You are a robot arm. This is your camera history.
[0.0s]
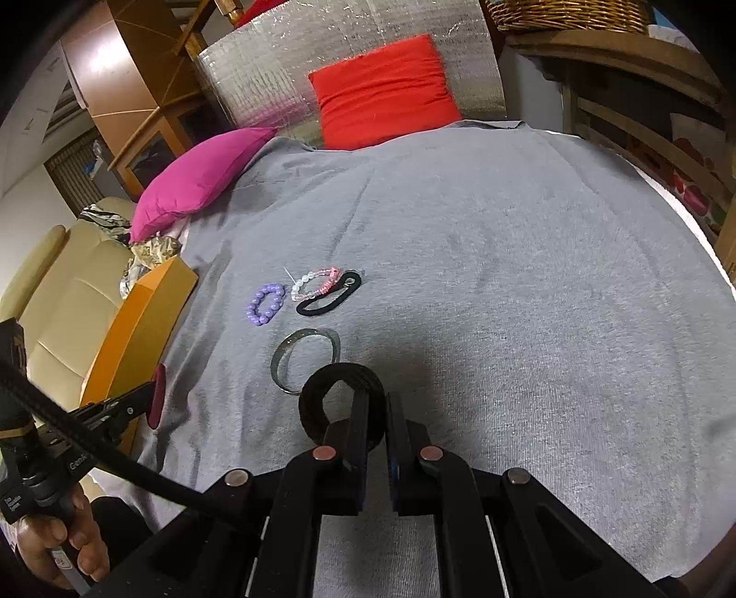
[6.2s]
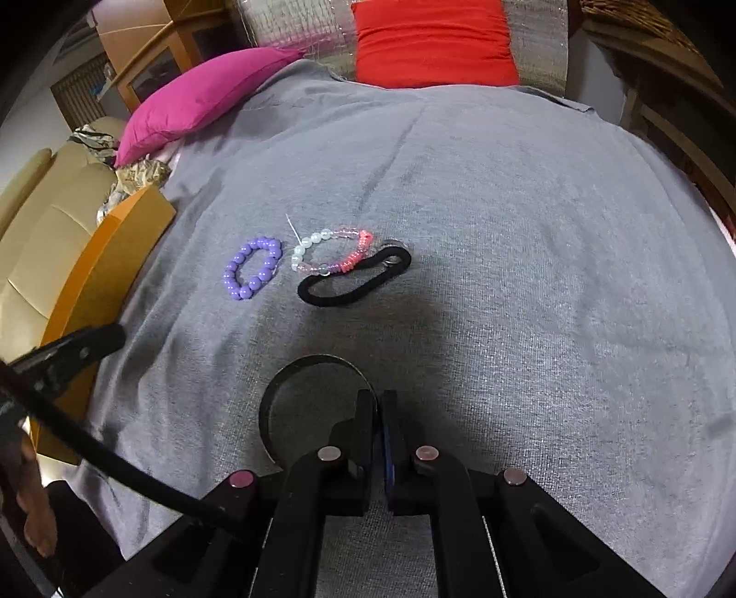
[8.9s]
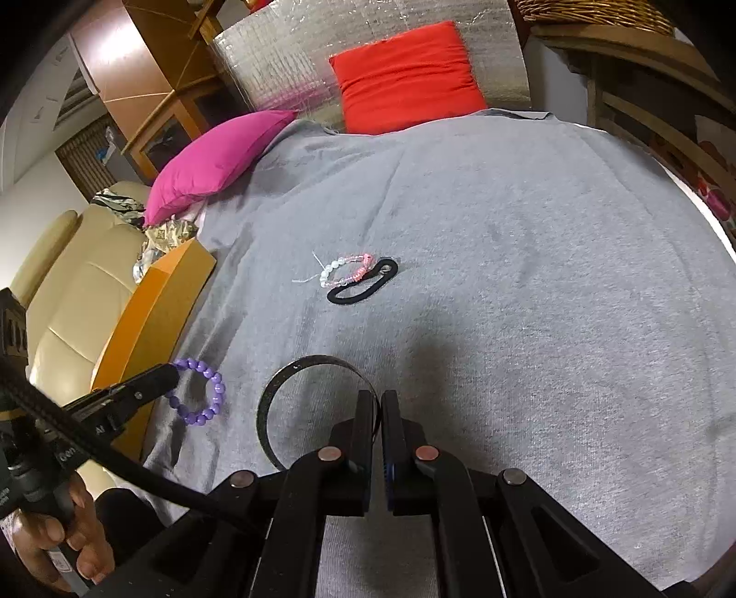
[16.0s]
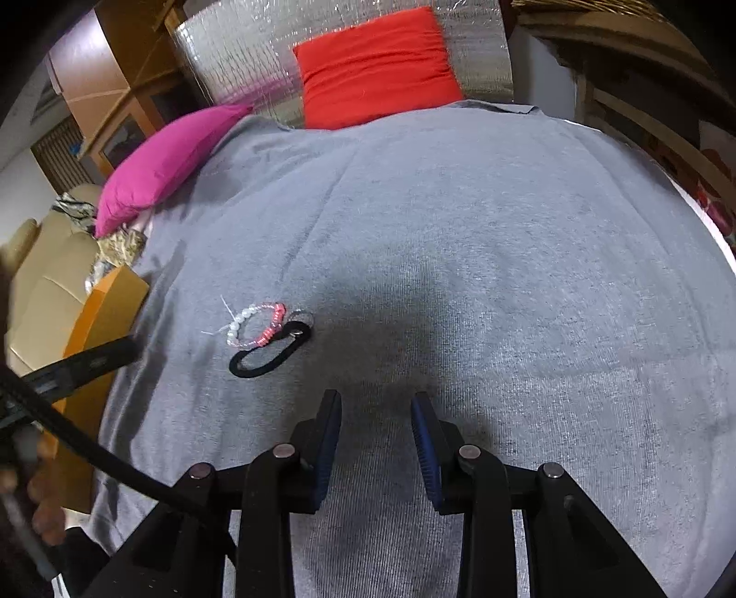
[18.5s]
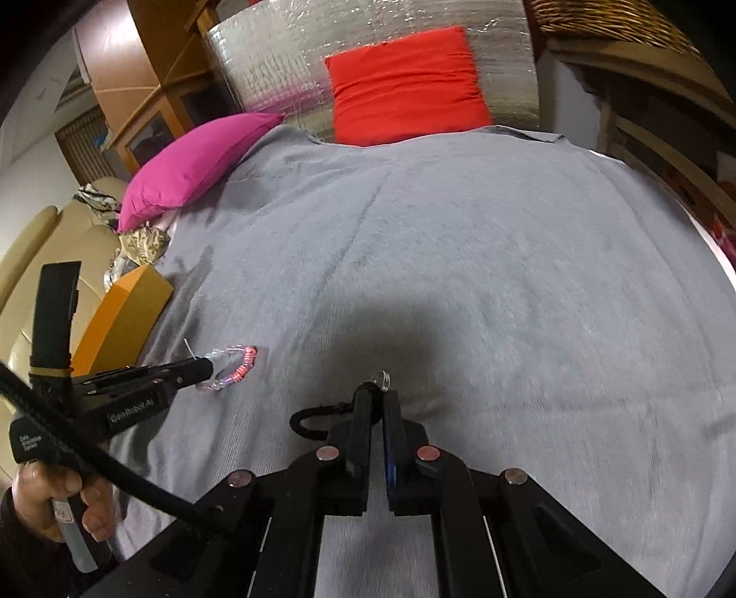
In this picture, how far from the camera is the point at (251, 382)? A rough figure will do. roughly 20 centimetres
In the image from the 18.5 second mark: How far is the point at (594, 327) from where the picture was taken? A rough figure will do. roughly 15 centimetres
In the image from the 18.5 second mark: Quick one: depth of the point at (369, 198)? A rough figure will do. roughly 33 centimetres
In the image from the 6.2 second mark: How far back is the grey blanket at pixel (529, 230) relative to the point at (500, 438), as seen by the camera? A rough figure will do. roughly 5 centimetres
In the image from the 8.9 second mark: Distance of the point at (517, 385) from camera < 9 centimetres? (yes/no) no
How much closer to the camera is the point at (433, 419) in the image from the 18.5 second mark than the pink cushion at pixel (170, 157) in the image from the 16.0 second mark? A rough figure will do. 21 centimetres
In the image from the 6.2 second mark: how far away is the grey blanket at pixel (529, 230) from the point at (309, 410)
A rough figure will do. roughly 17 centimetres
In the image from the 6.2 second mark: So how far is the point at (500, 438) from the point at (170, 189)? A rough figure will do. roughly 59 centimetres
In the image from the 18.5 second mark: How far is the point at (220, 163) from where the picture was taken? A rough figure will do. roughly 43 centimetres
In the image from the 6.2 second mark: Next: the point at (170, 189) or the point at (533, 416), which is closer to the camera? the point at (533, 416)
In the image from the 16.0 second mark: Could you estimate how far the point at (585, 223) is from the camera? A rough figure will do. roughly 17 centimetres
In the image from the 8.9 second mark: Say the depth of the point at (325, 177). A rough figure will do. roughly 46 centimetres
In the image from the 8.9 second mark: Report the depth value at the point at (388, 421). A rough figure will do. roughly 10 centimetres
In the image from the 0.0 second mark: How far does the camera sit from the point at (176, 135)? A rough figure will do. roughly 62 centimetres
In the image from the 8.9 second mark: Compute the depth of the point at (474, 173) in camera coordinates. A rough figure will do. roughly 31 centimetres
